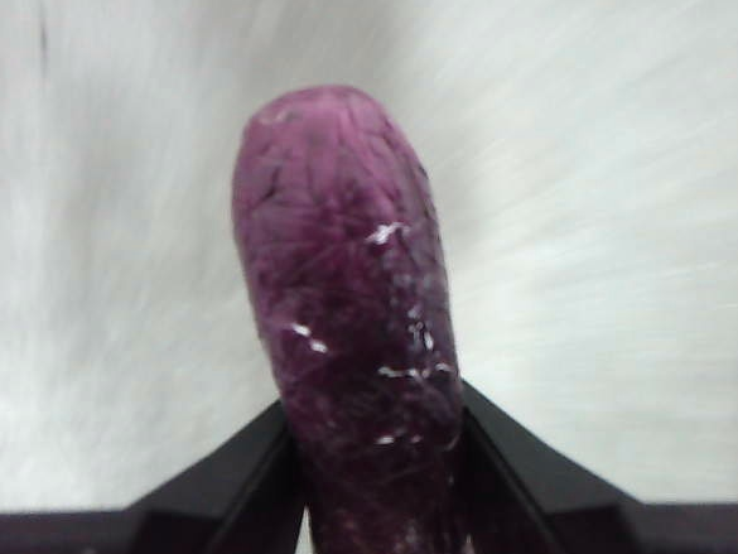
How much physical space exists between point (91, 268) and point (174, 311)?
0.03 m

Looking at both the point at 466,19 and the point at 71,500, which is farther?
the point at 466,19

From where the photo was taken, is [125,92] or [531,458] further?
[125,92]

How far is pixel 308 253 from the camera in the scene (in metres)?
0.09

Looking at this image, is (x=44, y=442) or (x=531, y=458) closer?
(x=531, y=458)

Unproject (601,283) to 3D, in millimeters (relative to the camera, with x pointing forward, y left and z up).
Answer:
(238, -97, -3)

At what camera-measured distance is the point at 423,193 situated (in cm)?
9.3

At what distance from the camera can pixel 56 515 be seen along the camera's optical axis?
0.06 metres

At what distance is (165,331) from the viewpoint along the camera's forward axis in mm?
211

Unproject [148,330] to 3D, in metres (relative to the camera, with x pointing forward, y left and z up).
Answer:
(0.211, 0.080, -0.019)

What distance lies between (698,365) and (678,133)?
10.0cm

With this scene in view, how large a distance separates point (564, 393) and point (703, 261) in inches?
3.34

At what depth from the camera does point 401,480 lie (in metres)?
0.10

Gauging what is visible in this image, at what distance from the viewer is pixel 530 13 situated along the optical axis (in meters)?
0.24

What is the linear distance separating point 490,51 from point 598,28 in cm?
5.0

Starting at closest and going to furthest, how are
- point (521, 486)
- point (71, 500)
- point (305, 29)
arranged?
point (521, 486), point (71, 500), point (305, 29)

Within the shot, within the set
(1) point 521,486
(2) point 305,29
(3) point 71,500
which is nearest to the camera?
(1) point 521,486

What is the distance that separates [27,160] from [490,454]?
195mm

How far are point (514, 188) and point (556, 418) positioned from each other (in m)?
0.10

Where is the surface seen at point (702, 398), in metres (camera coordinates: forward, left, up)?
(0.241, -0.142, -0.052)

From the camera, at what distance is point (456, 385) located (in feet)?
0.33

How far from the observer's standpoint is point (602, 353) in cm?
23.6

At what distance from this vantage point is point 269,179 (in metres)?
0.09
